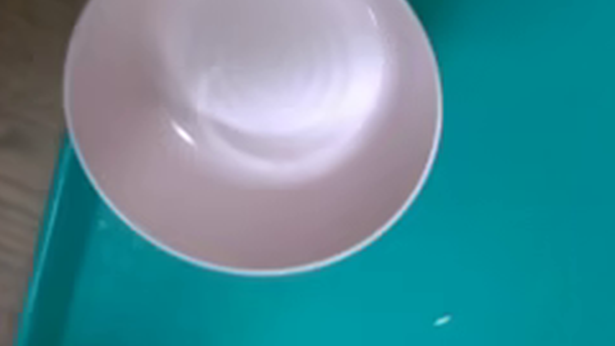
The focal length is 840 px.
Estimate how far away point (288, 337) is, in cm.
34.7
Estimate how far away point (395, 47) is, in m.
0.283
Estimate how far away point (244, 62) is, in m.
0.304
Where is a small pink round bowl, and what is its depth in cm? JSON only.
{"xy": [249, 62], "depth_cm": 30.4}
